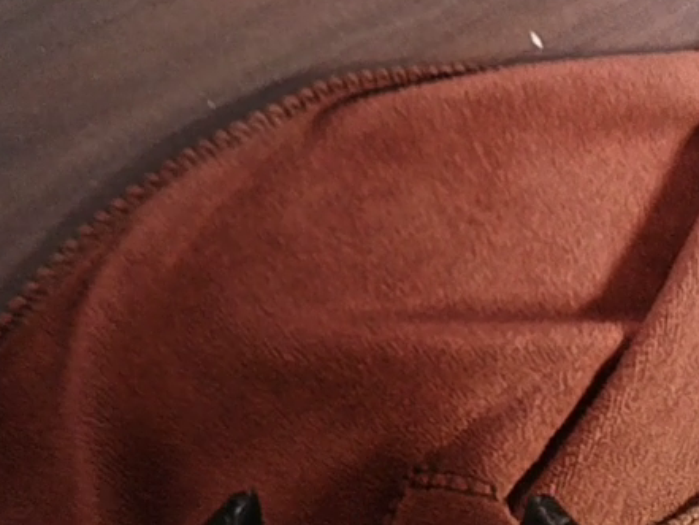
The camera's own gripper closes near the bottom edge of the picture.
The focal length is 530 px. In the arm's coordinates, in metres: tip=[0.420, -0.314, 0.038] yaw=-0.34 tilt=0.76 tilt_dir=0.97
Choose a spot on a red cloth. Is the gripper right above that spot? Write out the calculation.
Red cloth: at (420, 248)
Where the gripper would land: (366, 500)
Error right in the picture ~ 0.014 m
Error up in the picture ~ 0.063 m
Picture right, in the arm's axes = (cos(yaw), sin(yaw)) = (cos(-0.34), sin(-0.34)) = (0.943, -0.333)
Picture up, in the arm's axes = (-sin(yaw), cos(yaw)) = (0.333, 0.943)
Move = error right * picture right + error up * picture up = 0.014 * (0.943, -0.333) + 0.063 * (0.333, 0.943) = (0.034, 0.055) m
Goal = tip + move = (0.420, -0.314) + (0.034, 0.055) = (0.454, -0.259) m
Length of the move = sqrt(0.034**2 + 0.055**2) = 0.065 m
Lined up (within 0.02 m)? 0.065 >= 0.02, so no
